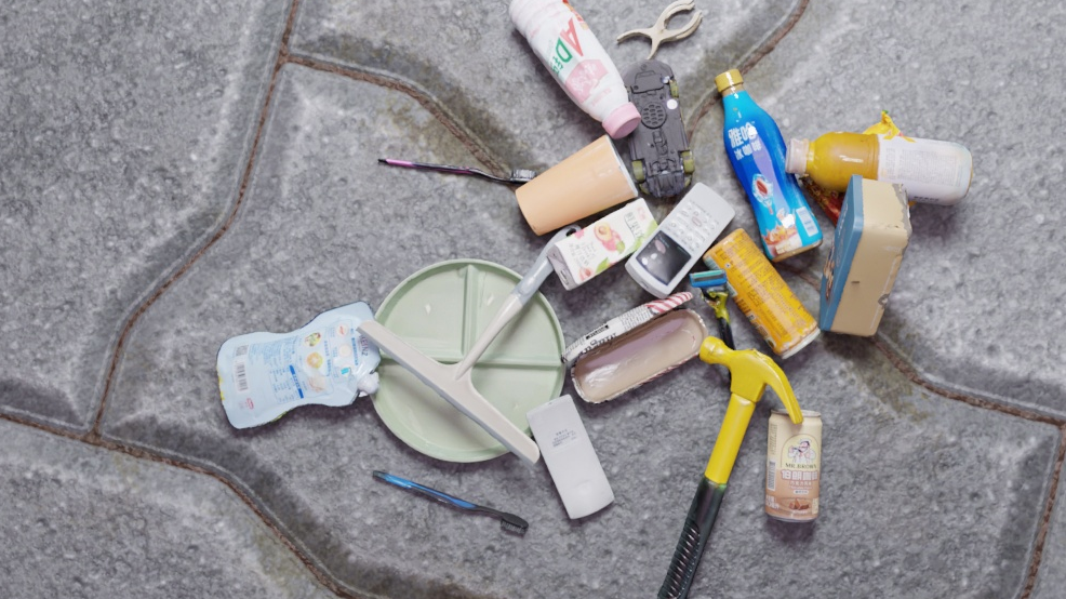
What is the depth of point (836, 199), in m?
1.091
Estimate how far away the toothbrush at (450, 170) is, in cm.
115.1
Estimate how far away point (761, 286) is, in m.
1.074
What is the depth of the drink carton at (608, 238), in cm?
110.0
